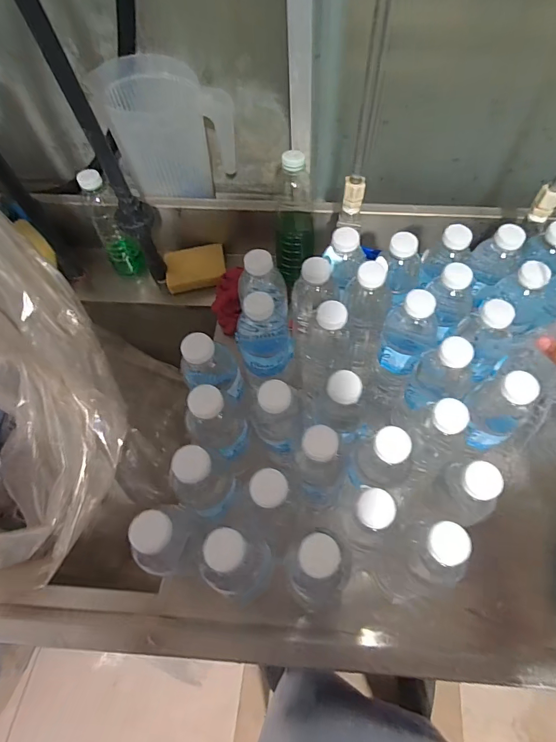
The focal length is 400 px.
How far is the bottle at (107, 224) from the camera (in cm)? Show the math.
Opposite edges: (84, 169), (135, 276)
Physical size ≈ 19.1 cm
Size in pixels = √((135 − 84)² + (276 − 169)²) = 119 px
Distance = focal length × physical size / size in pixels = 400 × 19.1 / 119 = 64.2 cm
